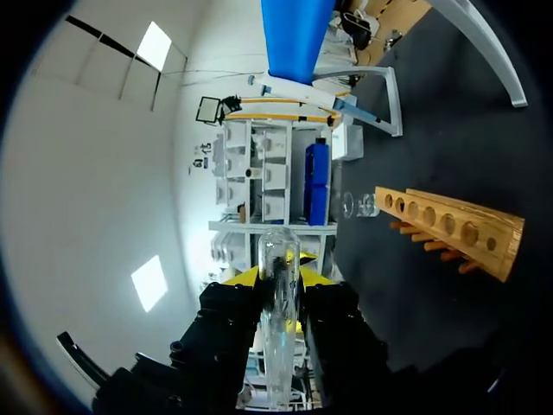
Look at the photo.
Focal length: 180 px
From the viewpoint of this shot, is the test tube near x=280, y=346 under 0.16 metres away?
yes

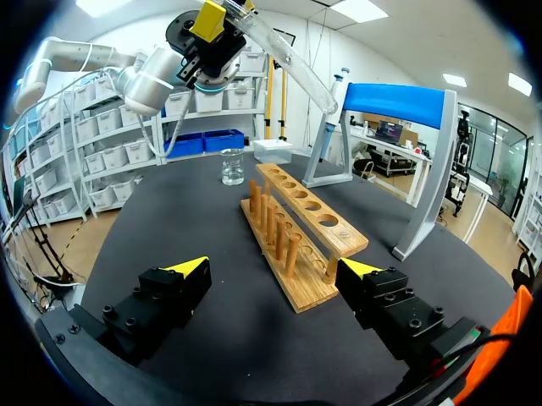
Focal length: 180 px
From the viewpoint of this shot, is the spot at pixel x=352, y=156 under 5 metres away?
yes

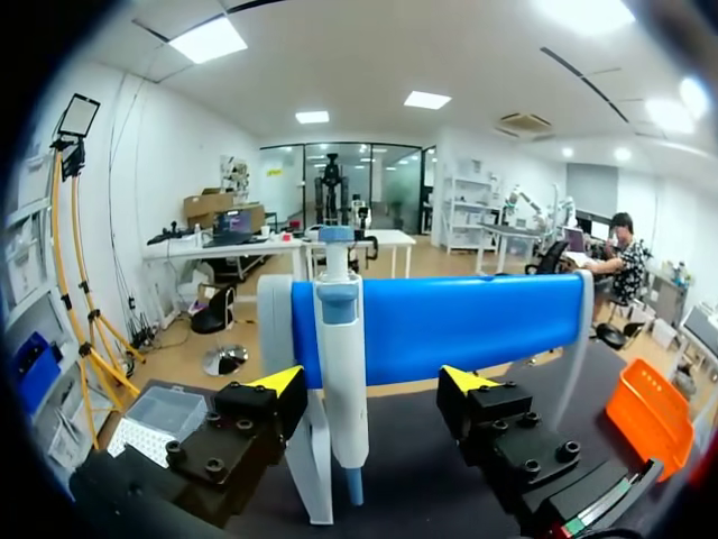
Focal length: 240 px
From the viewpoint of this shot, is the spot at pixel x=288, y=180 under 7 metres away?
yes

